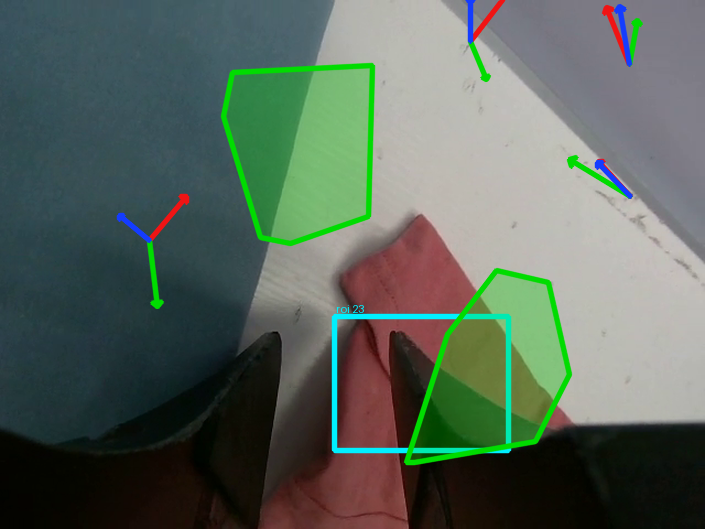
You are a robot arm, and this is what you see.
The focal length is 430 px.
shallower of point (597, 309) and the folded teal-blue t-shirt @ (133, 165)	The folded teal-blue t-shirt @ (133, 165).
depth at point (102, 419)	4 inches.
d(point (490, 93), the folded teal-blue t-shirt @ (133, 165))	7 inches.
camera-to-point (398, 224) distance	7 inches.
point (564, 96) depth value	10 inches.
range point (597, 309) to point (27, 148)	11 inches.
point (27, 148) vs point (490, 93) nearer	Point (27, 148).
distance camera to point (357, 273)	7 inches.
